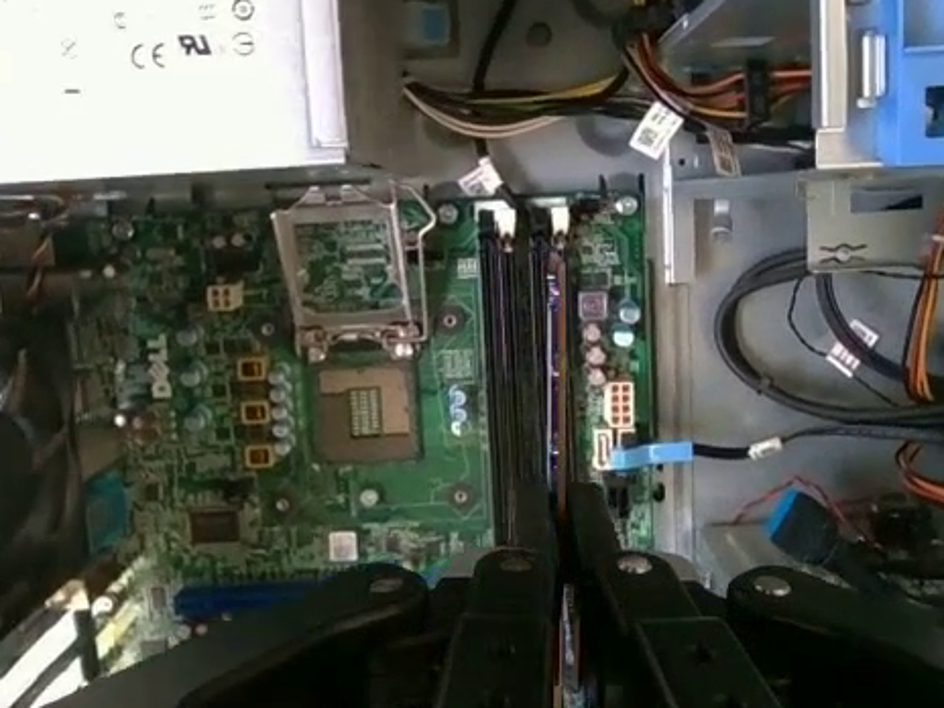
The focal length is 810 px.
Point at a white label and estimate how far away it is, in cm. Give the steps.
Pixel: (660, 125)
Endpoints: (642, 152), (670, 110)
Size in the image = √((670 - 642)² + (152 - 110)²) = 50 px
True size ≈ 1.8 cm
Depth = focal length · true size / size in the image = 810 · 1.8 / 50 = 29.2 cm
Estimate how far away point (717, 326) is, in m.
0.34
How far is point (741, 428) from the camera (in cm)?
35.2
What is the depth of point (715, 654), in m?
0.09
